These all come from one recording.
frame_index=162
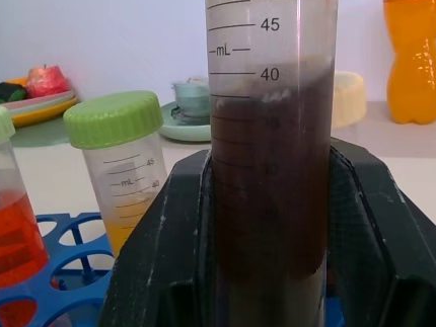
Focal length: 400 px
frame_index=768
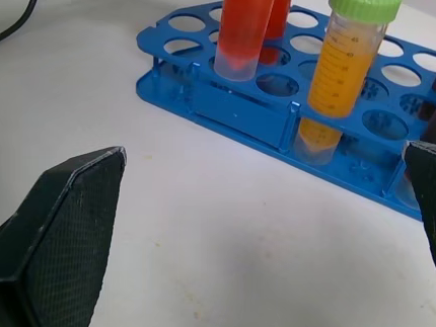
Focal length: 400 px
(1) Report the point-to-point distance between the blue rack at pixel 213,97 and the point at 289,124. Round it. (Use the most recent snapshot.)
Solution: 2 inches
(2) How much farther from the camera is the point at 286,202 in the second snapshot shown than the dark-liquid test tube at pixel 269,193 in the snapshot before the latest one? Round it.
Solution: 7 inches
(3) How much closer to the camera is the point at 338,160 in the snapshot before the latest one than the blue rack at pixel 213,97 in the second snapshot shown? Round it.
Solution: 7 inches
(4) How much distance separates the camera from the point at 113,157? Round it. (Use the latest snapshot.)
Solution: 4 inches
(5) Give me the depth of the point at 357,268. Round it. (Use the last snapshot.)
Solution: 9 inches
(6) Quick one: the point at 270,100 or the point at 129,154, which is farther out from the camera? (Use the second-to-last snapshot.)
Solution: the point at 129,154
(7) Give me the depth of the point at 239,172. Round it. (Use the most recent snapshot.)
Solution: 10 inches
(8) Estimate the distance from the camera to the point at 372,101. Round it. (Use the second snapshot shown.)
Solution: 10 inches
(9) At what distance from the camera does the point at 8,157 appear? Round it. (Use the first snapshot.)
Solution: 7 inches
